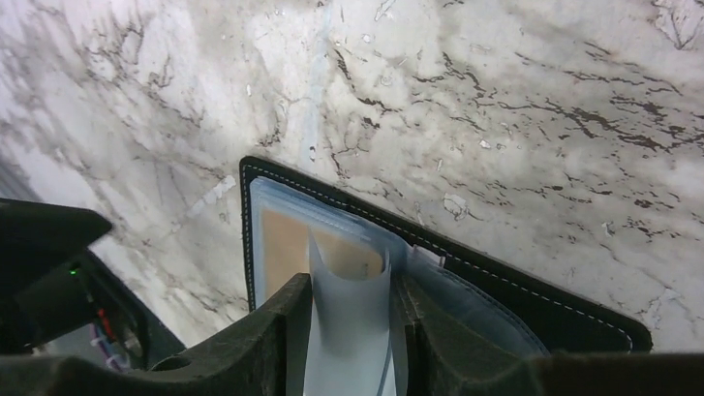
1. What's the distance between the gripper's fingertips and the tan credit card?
8mm
